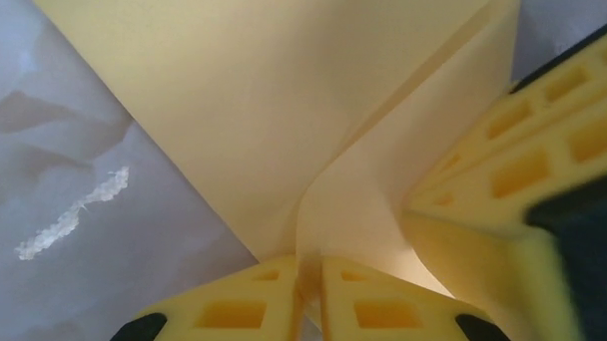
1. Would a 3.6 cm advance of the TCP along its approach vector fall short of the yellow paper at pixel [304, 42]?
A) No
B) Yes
A
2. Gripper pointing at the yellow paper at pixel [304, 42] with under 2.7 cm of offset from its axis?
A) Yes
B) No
B
